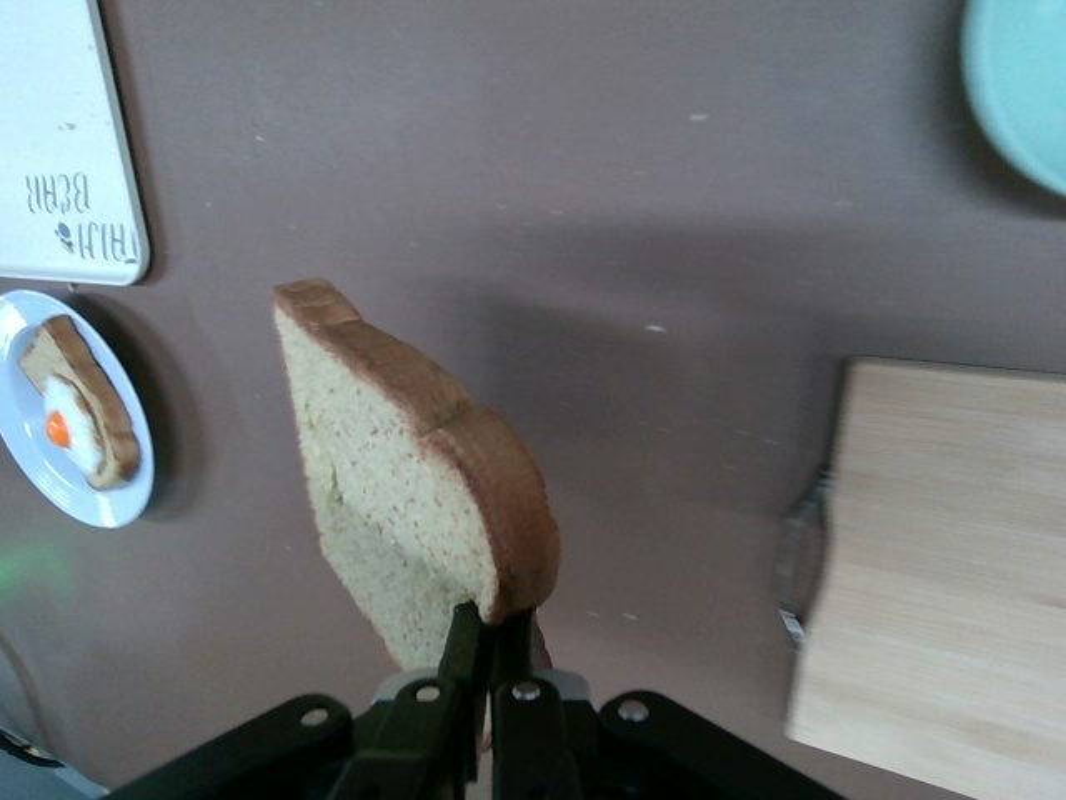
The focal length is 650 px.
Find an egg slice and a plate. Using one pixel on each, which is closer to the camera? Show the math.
Egg slice: at (72, 432), depth: about 53.4 cm
Plate: at (45, 465), depth: about 61.0 cm
Compare the depths: 53.4 < 61.0
Closer to the camera: egg slice
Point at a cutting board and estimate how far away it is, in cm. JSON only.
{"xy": [930, 667], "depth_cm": 34.1}
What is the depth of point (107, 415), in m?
0.521
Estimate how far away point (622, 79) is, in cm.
32.3
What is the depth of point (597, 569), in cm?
42.1
